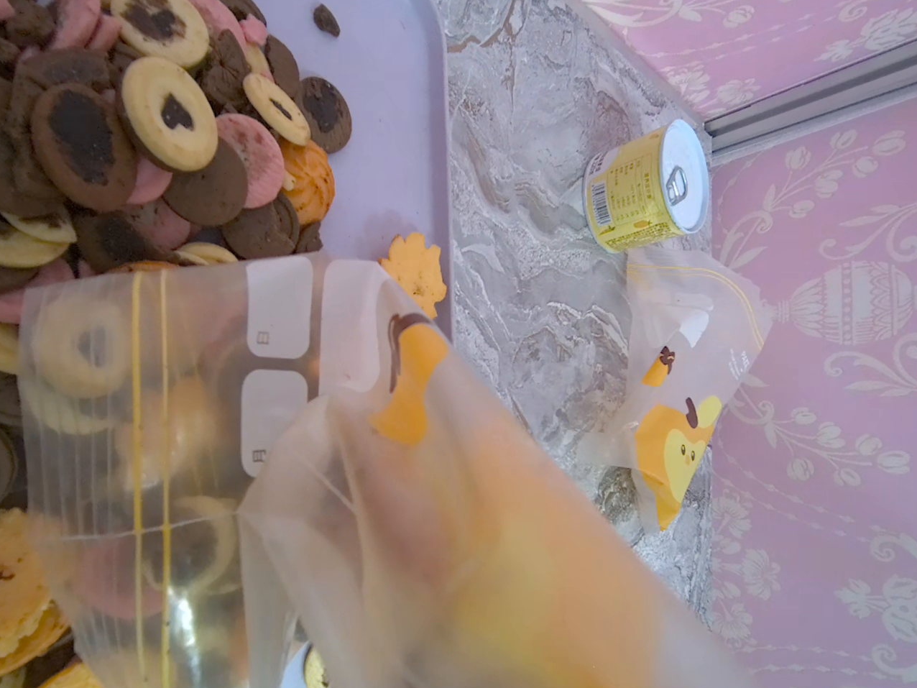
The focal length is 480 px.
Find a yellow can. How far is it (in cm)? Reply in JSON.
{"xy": [643, 180], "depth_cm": 34.0}
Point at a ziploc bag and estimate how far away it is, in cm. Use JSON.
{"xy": [701, 318], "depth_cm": 36.7}
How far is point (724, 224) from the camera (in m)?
0.593
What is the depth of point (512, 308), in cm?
32.2
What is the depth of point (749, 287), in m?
0.409
